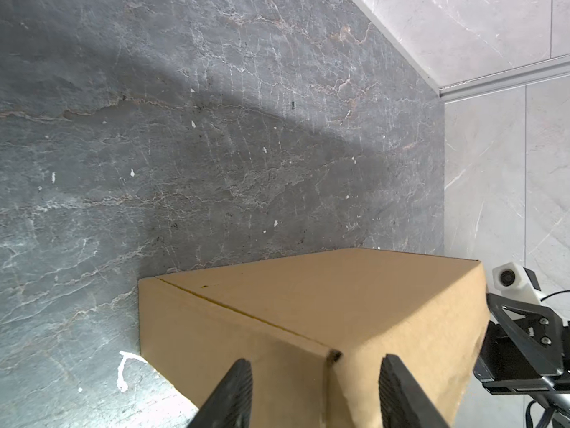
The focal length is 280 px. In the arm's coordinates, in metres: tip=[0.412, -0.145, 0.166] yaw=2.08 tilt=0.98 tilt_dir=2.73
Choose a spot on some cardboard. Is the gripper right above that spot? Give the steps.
Cardboard: at (293, 313)
Spot straight below the gripper: (314, 378)
Error right in the image ~ 0.020 m, ignoring height (the point only appears left of the landing spot because of the viewpoint)
Error up in the image ~ 0.012 m
Image right, in the arm's axes = (cos(yaw), sin(yaw)) = (cos(2.08), sin(2.08)) = (-0.487, 0.873)
Image up, in the arm's axes = (-sin(yaw), cos(yaw)) = (-0.873, -0.487)
Move = error right * image right + error up * image up = 0.020 * (-0.487, 0.873) + 0.012 * (-0.873, -0.487) = (-0.020, 0.012) m
Target = tip + move = (0.412, -0.145) + (-0.020, 0.012) = (0.392, -0.133) m
Length of the move = sqrt((-0.020)**2 + 0.012**2) = 0.023 m
Lined up (within 0.02 m)? 0.023 >= 0.02, so no
